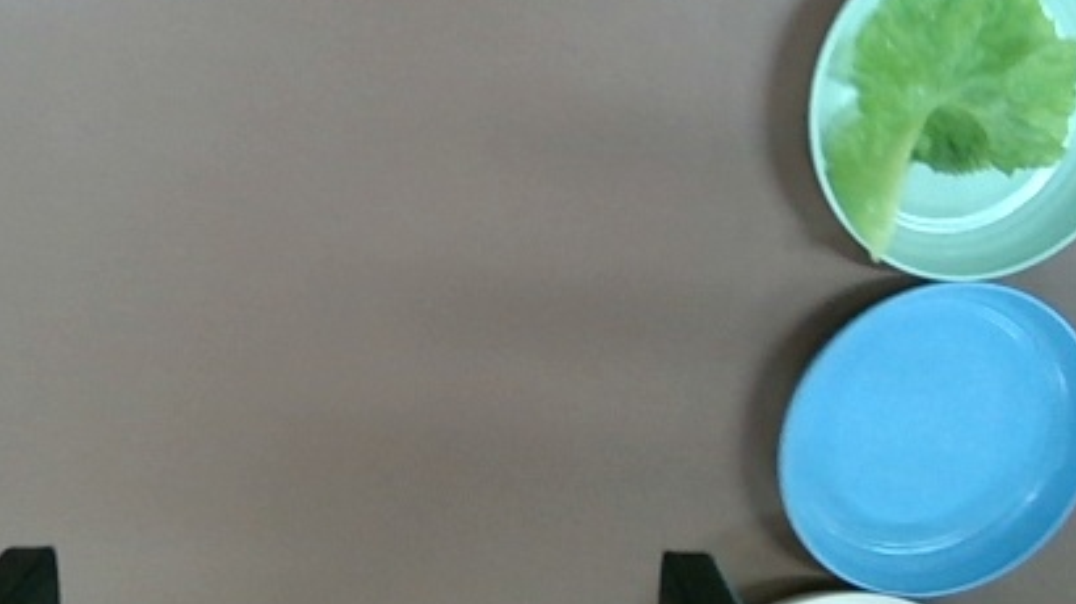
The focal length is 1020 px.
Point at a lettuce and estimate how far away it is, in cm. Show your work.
Pixel: (959, 69)
Endpoints: (824, 155), (1056, 32)
Span in pixels = √((1056 - 824)² + (155 - 32)²) = 263 px
Actual span ≈ 14.3 cm
Distance from the camera = focal length · actual span / span in pixels = 1020 · 14.3 / 263 = 55.5 cm
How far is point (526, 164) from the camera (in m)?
0.560
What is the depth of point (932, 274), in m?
0.572
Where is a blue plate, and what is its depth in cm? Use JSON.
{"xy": [943, 429], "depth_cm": 61.1}
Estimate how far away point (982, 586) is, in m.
0.643
